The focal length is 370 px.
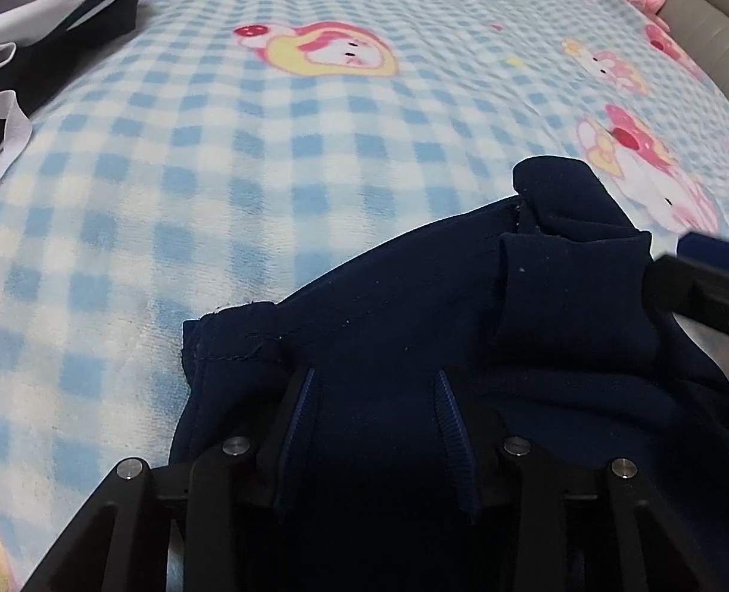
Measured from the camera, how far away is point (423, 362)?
0.370 feet

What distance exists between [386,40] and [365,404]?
0.268 metres

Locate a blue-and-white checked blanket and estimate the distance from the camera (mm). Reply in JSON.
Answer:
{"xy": [323, 126], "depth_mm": 154}

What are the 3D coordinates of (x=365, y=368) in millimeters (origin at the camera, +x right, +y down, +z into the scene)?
(0, 22, 109)

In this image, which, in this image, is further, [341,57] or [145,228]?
[341,57]

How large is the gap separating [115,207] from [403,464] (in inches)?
5.02

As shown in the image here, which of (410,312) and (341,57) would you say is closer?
(410,312)

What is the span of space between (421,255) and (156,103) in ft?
0.484

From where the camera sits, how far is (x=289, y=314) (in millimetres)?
107

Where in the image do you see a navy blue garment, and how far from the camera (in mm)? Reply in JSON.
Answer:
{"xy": [413, 317], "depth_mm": 115}

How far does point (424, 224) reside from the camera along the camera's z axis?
0.138 m

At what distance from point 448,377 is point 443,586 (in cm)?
6.3

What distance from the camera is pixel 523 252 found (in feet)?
0.383

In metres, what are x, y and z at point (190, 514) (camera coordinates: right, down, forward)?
(-0.033, 0.041, 0.055)

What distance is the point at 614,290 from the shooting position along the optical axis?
0.107 metres

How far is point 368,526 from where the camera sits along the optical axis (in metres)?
0.084

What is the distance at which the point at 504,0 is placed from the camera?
48.7 centimetres

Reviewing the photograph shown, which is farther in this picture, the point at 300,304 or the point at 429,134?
the point at 429,134

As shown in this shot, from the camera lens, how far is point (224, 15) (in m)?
0.234
